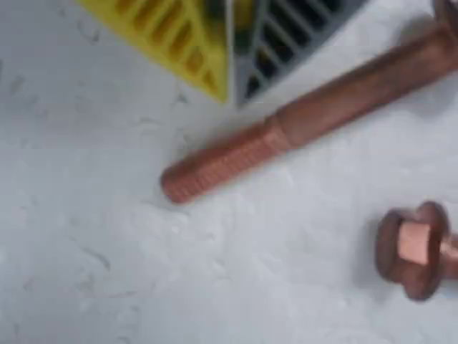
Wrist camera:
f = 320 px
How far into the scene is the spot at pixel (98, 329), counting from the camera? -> 14.3 centimeters
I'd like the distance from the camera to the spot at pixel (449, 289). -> 14.5 centimeters
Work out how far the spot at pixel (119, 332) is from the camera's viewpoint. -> 14.3 centimeters
